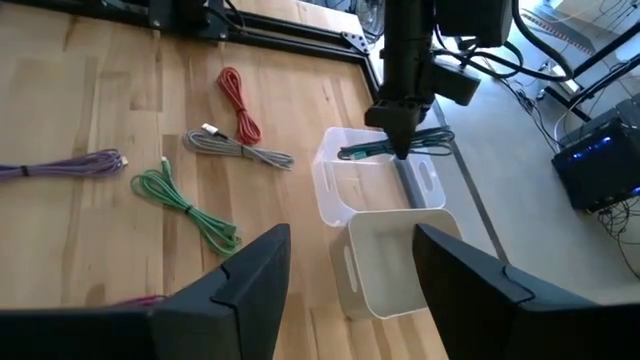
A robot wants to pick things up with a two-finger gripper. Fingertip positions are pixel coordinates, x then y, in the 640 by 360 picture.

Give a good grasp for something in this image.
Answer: [[173, 218], [197, 201]]

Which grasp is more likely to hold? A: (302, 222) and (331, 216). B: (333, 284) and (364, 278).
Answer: B

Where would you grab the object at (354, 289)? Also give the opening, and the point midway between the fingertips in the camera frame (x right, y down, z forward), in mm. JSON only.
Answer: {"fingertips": [[331, 291], [363, 261]], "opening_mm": 65, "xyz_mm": [28, 125, 424]}

